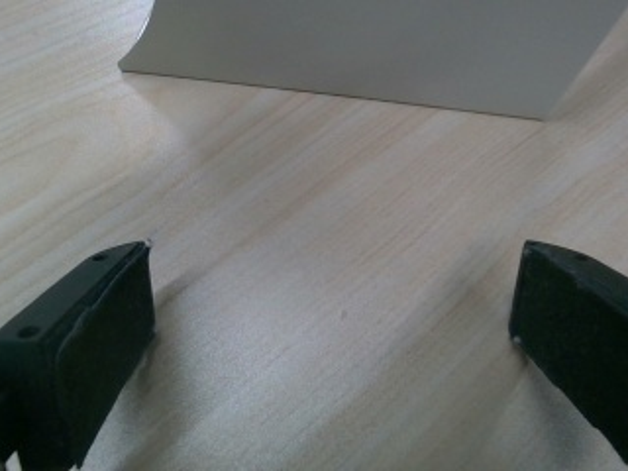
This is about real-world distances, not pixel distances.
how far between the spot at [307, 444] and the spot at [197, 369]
3.0 cm
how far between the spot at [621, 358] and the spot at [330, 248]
6.5 cm
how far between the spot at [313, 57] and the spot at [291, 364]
9.0 cm
